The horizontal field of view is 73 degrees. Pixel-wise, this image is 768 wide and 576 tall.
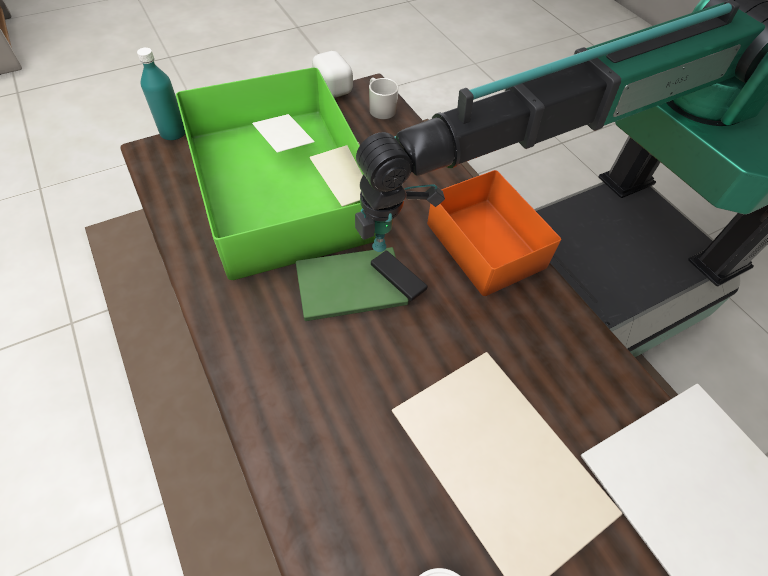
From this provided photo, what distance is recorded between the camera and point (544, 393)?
0.99 metres

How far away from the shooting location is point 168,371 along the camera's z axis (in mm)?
1383

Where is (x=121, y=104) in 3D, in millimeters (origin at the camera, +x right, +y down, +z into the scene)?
(-1037, -725, 2035)

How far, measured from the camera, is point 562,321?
108.4 cm

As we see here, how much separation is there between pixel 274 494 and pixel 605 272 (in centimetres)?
96.1

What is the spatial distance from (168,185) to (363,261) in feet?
1.77

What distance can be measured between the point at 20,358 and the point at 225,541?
2.538 ft

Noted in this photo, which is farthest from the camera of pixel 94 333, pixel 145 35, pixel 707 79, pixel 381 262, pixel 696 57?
pixel 145 35

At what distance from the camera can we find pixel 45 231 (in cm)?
165.2

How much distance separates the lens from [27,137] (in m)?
1.90

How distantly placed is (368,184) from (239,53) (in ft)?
6.01

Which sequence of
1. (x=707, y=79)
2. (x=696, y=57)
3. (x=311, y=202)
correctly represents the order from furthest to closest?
(x=311, y=202)
(x=707, y=79)
(x=696, y=57)

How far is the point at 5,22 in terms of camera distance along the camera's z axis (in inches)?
88.71

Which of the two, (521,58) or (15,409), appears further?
(521,58)

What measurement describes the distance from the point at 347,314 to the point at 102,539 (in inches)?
29.82

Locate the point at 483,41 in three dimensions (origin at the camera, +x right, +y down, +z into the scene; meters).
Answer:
(0.466, -1.153, 2.409)

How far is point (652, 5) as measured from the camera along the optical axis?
2518 millimetres

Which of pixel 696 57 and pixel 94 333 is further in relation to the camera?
pixel 94 333

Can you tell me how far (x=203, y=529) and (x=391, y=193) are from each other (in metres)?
0.90

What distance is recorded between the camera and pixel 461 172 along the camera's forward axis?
1.33 m

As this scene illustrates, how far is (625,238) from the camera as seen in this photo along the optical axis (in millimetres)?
1394

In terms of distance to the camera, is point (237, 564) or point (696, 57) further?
point (237, 564)

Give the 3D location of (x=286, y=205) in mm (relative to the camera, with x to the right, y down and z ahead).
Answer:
(-234, -198, 1237)
